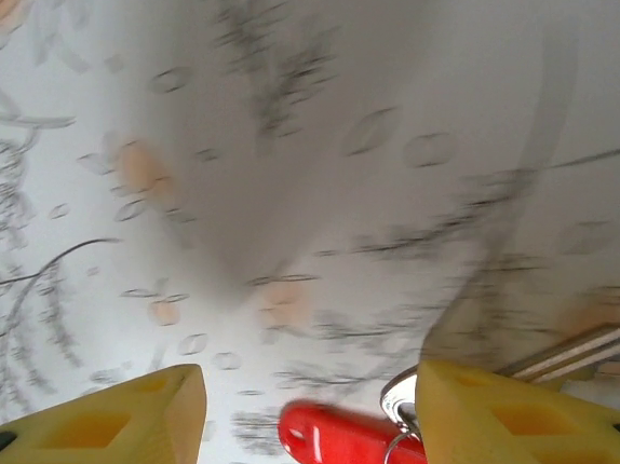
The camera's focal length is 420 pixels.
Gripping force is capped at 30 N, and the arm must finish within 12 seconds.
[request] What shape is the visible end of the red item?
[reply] Rounded
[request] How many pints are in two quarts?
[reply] Four pints
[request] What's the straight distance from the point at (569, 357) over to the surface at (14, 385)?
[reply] About 197 mm.
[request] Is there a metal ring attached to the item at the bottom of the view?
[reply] Yes, a thin metal ring is attached to it.
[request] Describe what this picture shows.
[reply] Two yellow gripper fingers reach over a pale surface printed with plant patterns, with a red object and a shiny metal item near the bottom.
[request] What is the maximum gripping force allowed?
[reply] The gripping force is capped at 30 N.
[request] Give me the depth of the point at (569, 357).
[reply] It's 81 mm away.
